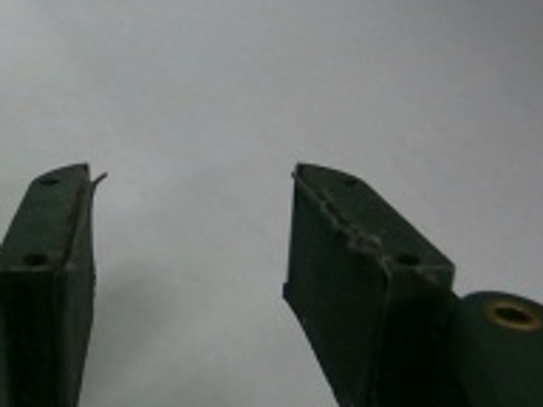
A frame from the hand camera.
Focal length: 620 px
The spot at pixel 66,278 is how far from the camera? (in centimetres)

6.9

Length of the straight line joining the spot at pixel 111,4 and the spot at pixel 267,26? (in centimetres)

5.3

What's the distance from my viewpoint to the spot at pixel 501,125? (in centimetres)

22.8

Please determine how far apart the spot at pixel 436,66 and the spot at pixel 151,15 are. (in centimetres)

10.7

